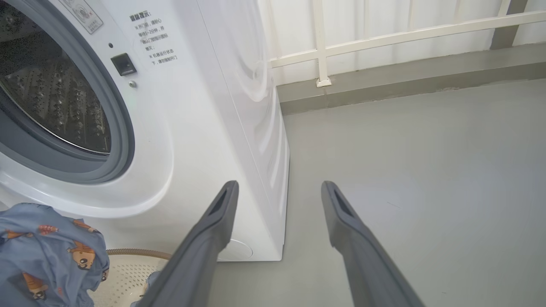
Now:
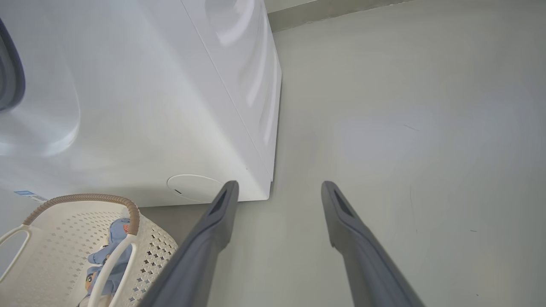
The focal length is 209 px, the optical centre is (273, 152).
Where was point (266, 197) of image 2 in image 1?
[279, 258]
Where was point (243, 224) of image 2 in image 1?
[259, 282]
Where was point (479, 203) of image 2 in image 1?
[445, 269]
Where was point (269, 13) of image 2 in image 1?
[280, 103]
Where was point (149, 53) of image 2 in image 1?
[230, 168]
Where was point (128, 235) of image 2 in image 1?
hidden
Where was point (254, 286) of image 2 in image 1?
out of view
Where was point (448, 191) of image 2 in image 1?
[421, 258]
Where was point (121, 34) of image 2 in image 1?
[218, 159]
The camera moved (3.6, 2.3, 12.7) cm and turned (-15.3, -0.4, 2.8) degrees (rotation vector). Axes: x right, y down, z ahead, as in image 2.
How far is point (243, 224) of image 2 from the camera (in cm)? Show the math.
Same point in image 1: (259, 282)
Lens distortion: small
Without the rotation = (259, 282) rotated by (15.3, 0.4, -2.8) degrees = (266, 215)
Parallax in x = 266 - 243 = 23 px
Pixels from centre = 266 - 273 = -7 px
Depth = (focal length * move right - pixels from centre * move ahead) / parallax = (209 * 3.6 - (-7) * 12.7) / 23 = (752.4 - (-88.9)) / 23 = 841.3 / 23 = 36.6 cm
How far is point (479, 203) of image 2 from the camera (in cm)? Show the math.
Same point in image 1: (445, 269)
Lens distortion: too large to triangulate
Estimated depth: about 28.4 cm
